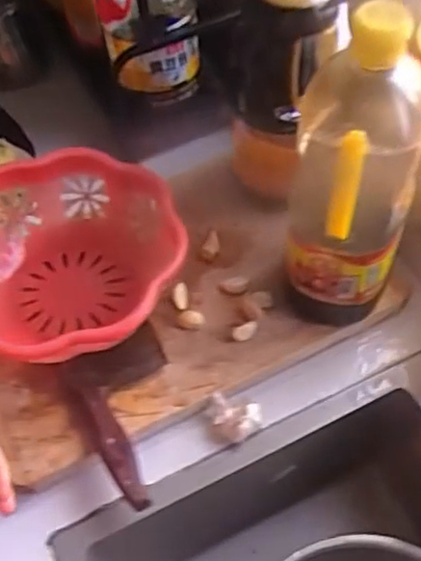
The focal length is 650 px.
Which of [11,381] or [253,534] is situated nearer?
[11,381]

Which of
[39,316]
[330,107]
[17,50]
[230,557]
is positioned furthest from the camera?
[17,50]

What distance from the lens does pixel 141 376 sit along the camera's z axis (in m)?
0.641

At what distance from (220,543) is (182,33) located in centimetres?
60.1

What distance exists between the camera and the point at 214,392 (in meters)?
0.637

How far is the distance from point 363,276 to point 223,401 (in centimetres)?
18.3

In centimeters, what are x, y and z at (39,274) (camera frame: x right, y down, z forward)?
(-18.9, -0.6, 71.8)

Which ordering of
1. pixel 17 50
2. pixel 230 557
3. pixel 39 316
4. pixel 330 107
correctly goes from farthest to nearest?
pixel 17 50, pixel 230 557, pixel 39 316, pixel 330 107

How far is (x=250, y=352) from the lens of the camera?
0.664 meters

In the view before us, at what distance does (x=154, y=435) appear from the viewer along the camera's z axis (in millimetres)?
647

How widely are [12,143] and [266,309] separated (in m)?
0.429

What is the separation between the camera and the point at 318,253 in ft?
1.943

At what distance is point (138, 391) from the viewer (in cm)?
64.2

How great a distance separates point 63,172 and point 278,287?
0.263m

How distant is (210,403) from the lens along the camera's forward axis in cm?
64.6

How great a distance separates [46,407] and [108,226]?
0.720 ft

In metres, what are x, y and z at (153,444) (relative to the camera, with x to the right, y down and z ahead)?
(-0.058, 0.167, 0.645)

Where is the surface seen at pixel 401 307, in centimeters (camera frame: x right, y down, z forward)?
(20.9, 3.1, 70.7)

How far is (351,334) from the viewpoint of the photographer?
685 mm

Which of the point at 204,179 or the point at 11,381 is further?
the point at 204,179

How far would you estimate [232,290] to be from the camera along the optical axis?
0.708 m

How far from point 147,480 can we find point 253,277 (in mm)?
244

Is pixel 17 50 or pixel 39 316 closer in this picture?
pixel 39 316
